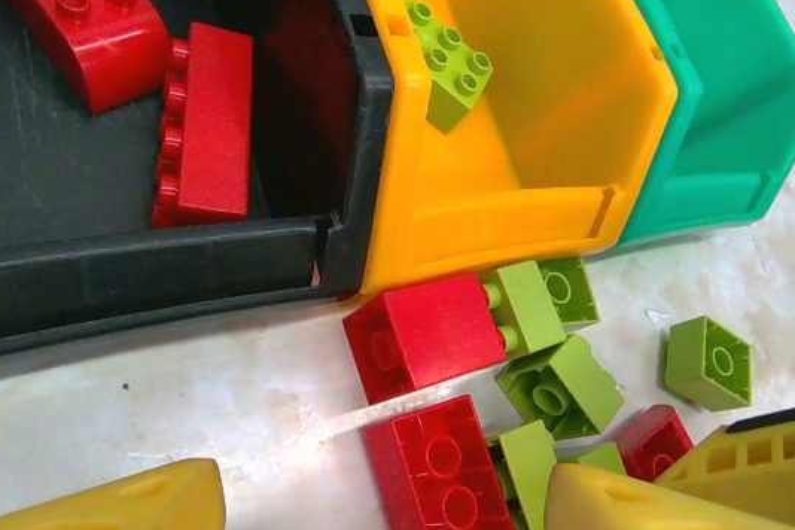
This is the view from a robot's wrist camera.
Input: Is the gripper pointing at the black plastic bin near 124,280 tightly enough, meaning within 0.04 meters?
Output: No.
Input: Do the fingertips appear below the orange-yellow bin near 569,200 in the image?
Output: Yes.
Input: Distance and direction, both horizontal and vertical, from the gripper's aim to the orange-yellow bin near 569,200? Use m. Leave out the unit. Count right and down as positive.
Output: [0.068, -0.003]
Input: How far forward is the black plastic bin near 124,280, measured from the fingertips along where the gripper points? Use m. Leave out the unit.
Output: 0.057
